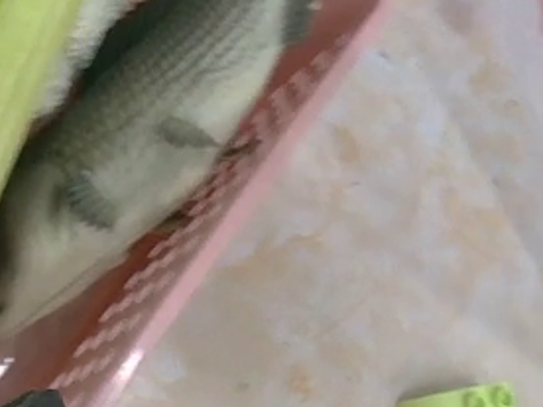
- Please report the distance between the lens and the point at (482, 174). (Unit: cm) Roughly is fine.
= 43
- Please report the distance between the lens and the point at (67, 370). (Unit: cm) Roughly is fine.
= 27
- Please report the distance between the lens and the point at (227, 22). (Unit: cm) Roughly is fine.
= 28
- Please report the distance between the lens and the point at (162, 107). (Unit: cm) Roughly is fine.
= 27
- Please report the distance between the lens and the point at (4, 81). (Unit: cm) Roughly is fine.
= 23
